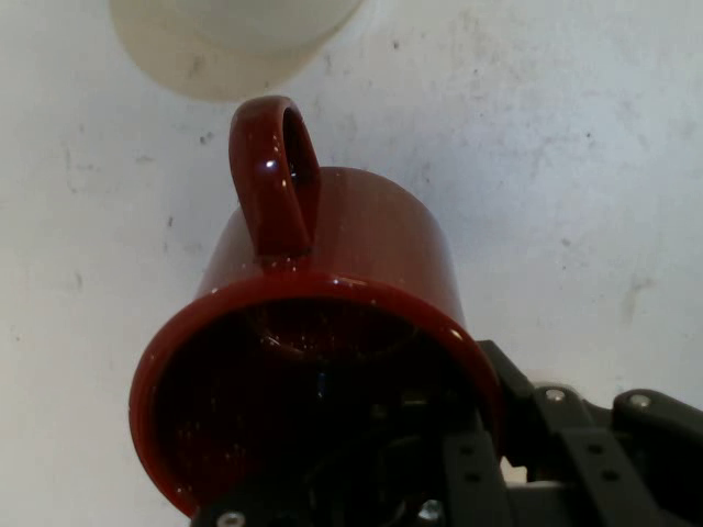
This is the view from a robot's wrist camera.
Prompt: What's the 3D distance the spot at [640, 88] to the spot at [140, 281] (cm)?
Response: 23.2

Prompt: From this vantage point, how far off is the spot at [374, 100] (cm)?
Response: 28.9

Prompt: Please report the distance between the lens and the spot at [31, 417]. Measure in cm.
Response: 31.9

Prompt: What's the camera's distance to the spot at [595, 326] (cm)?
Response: 27.9

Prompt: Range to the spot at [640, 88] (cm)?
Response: 27.3

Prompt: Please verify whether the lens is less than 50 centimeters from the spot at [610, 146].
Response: Yep

